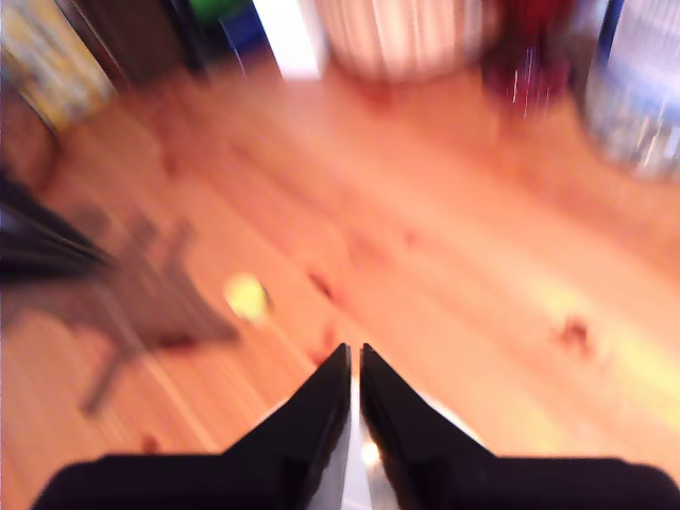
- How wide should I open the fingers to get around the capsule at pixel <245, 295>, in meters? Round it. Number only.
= 0.03
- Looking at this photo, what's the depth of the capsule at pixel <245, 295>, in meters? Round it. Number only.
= 0.43
